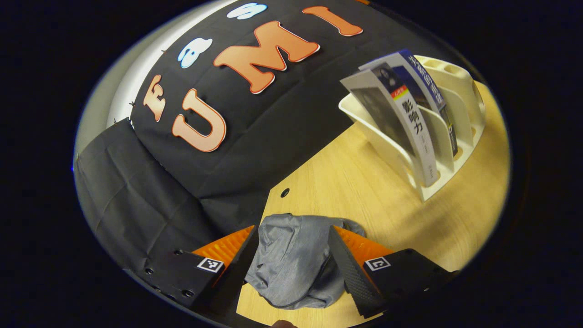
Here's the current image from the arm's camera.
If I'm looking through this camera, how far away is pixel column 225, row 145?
0.686 meters
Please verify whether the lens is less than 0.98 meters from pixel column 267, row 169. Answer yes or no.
yes
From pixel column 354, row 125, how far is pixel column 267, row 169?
0.500 meters
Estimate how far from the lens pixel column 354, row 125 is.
0.599 meters
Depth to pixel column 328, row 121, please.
0.611 meters
